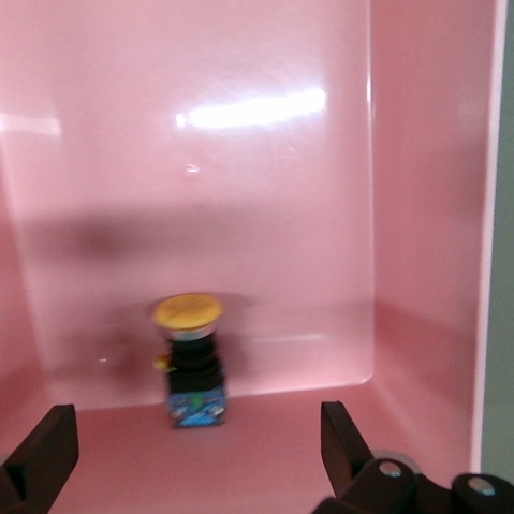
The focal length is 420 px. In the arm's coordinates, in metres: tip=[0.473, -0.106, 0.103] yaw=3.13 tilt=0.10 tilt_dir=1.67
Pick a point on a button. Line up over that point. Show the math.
Button: pixel (193, 373)
Spot straight below the gripper: (204, 335)
Gap right in the picture ≈ -0.008 m
Gap up in the picture ≈ -0.024 m
Picture right, in the arm's axes = (cos(yaw), sin(yaw)) = (cos(3.13), sin(3.13)) = (-1.000, 0.012)
Picture up, in the arm's axes = (-sin(yaw), cos(yaw)) = (-0.012, -1.000)
Move = gap right · picture right + gap up · picture up = -0.008 · (-1.000, 0.012) + (-0.024) · (-0.012, -1.000) = (0.008, 0.024) m
New position = tip + move = (0.473, -0.106) + (0.008, 0.024) = (0.481, -0.082) m
Length of the move = √(0.008² + 0.024²) = 0.025 m
Lined up to begin with (within 0.02 m)? 0.025 ≥ 0.02, so no
